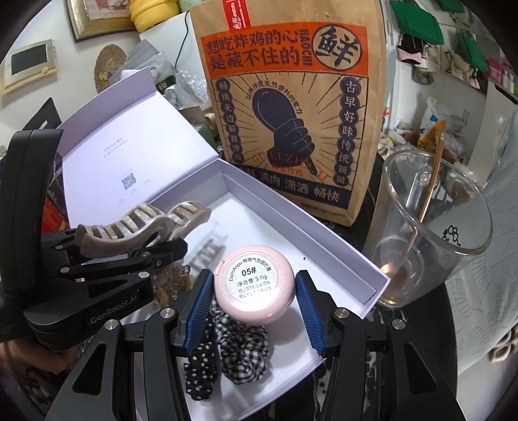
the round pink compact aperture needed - 5cm
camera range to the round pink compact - 11cm
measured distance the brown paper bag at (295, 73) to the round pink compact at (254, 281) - 15cm
